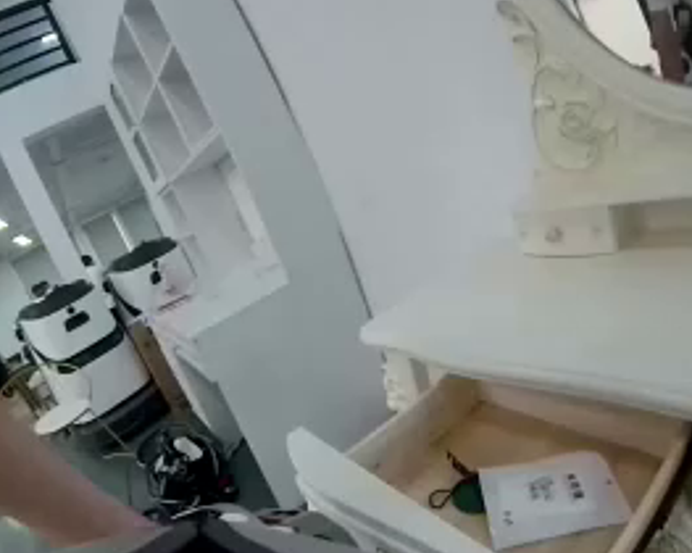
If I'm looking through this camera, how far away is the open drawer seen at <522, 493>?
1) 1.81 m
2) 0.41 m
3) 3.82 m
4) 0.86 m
2
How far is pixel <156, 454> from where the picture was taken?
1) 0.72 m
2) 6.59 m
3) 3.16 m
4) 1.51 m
4
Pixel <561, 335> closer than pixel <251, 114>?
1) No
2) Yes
2
